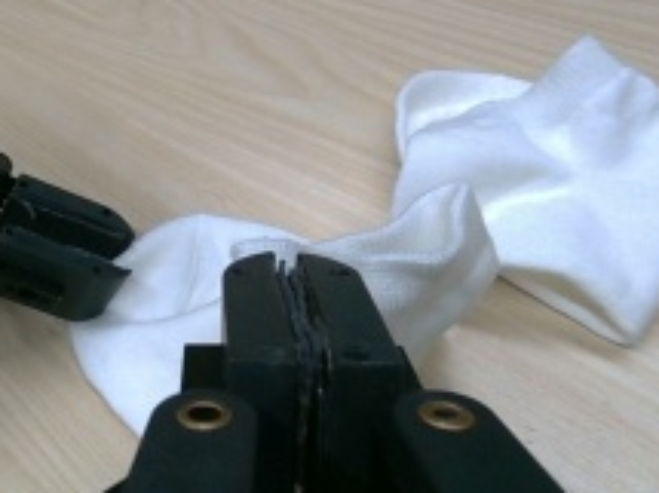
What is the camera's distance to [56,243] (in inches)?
7.18

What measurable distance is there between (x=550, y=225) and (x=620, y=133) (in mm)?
42

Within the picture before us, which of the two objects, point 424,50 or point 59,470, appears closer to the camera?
point 59,470

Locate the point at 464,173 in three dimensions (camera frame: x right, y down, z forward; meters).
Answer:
(0.037, -0.021, 0.198)

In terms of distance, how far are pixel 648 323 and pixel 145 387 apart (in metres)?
0.134

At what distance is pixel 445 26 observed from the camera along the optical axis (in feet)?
0.935

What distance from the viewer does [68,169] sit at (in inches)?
9.89

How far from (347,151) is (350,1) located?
9.5 cm

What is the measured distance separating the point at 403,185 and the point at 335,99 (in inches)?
3.20

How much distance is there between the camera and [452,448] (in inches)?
2.62

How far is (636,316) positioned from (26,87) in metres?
0.256

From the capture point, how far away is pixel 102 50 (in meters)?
0.300

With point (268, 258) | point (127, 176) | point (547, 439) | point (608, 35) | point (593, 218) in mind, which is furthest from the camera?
point (608, 35)

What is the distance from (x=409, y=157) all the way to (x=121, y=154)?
0.393 ft

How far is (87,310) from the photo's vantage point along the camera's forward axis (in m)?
0.192

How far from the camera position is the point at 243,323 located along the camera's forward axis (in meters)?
0.083

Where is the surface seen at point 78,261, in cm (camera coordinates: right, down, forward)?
(-7.2, 0.4, 18.3)

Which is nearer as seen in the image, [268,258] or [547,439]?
[268,258]

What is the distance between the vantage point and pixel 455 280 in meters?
0.167

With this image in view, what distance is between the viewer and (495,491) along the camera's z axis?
0.061 meters

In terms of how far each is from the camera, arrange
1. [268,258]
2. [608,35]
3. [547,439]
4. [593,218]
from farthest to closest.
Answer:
[608,35], [593,218], [547,439], [268,258]

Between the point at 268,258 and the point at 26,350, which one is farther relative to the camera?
the point at 26,350

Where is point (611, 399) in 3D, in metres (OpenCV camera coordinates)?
(0.070, 0.039, 0.180)
